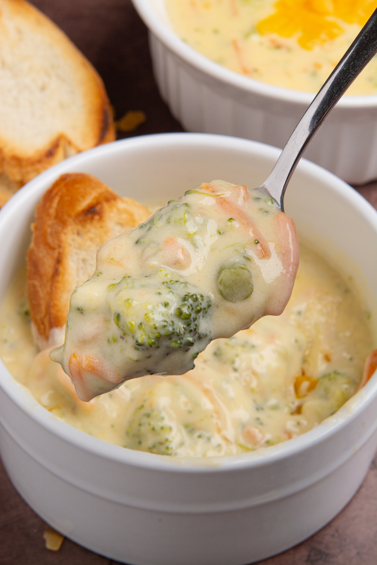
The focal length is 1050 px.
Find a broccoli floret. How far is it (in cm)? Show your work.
Location: (160, 313)
Edge pixels: (113, 305), (201, 320)
Size in the image = sqrt((201 - 113)^2 + (320 - 305)^2) = 89 px
Real size ≈ 2.3 cm
Depth = focal length * real size / size in the image = 1050 * 2.3 / 89 = 27.1 cm
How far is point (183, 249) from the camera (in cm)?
28.3
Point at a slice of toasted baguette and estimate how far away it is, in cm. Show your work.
Location: (71, 245)
Edge pixels: (35, 341), (98, 181)
Size in the image = sqrt((98 - 35)^2 + (341 - 181)^2) = 172 px
Real size ≈ 5.8 cm
Depth = focal length * real size / size in the image = 1050 * 5.8 / 172 = 35.4 cm
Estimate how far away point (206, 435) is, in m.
0.32
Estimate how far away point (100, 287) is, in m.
0.28
